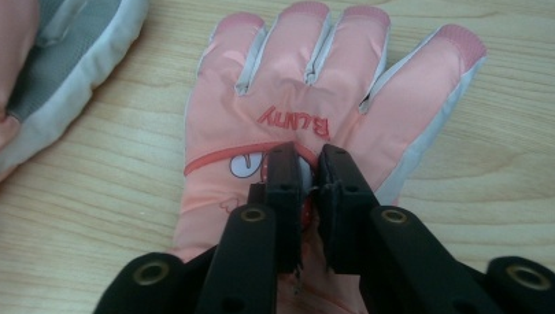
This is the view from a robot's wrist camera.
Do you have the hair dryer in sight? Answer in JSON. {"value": false}
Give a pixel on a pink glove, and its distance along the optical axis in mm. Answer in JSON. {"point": [315, 95], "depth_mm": 124}
